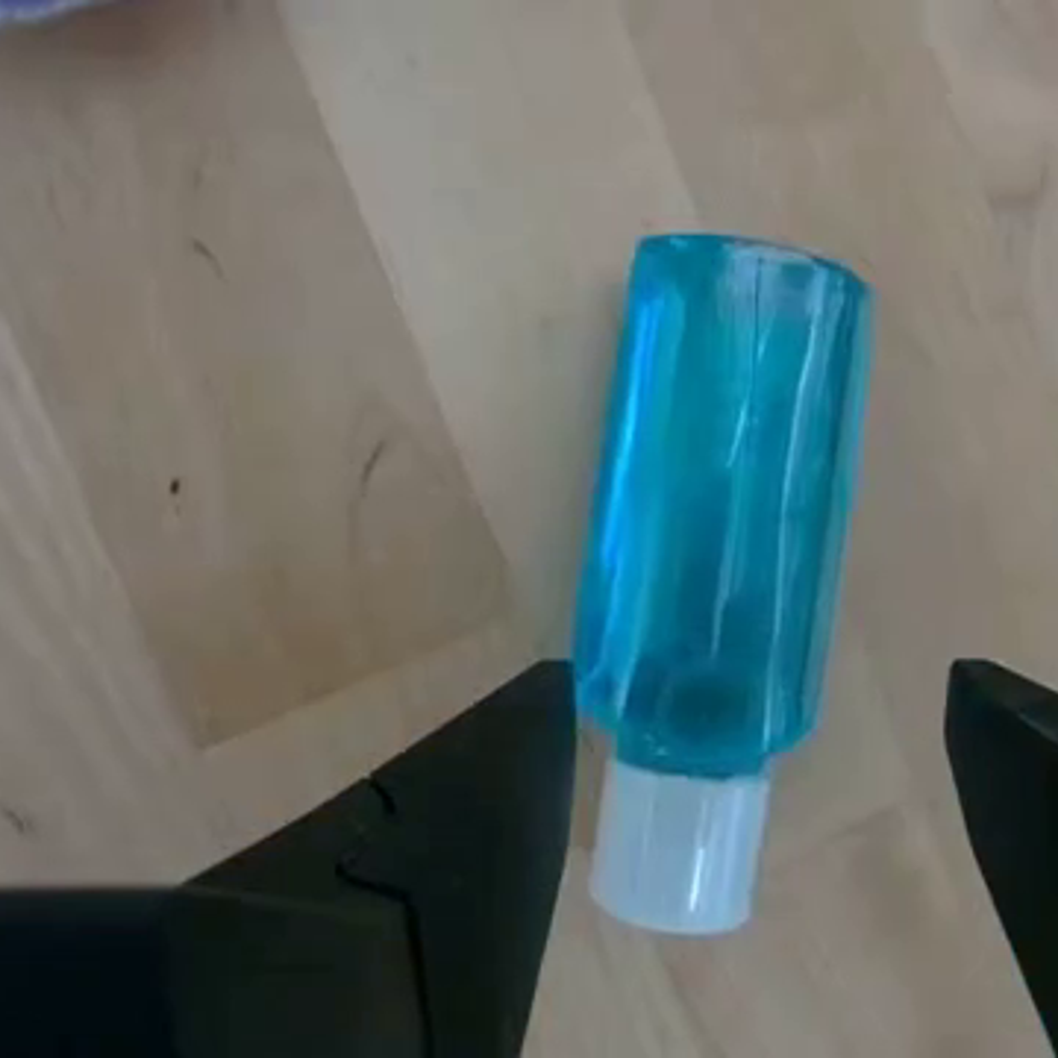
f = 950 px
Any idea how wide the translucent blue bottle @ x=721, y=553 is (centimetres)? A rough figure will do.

My estimate is 3 centimeters.

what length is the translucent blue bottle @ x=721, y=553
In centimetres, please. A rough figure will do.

Roughly 9 centimeters.

